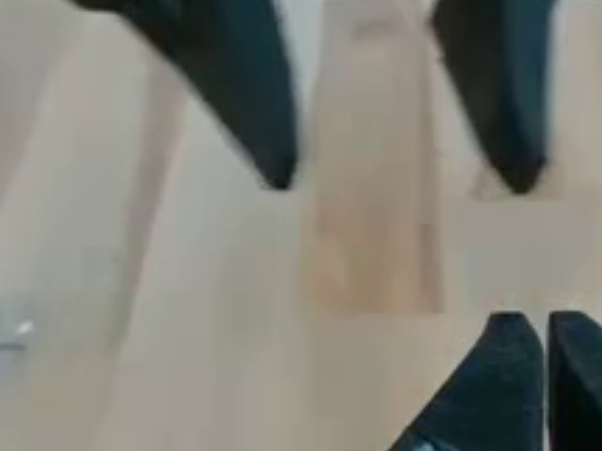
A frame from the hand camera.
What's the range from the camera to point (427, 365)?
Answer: 24.4cm.
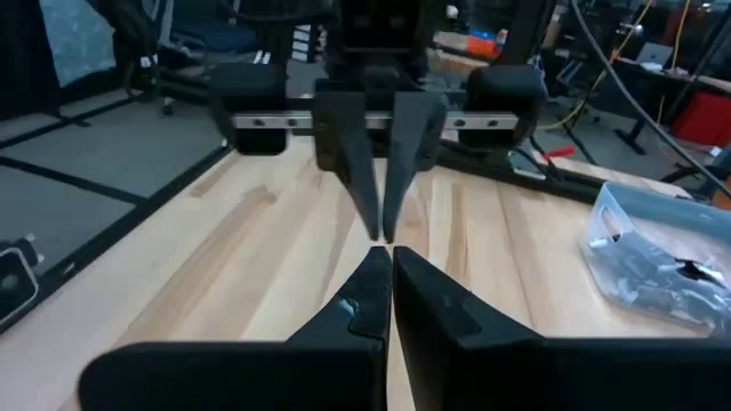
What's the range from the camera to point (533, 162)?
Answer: 57.9cm.
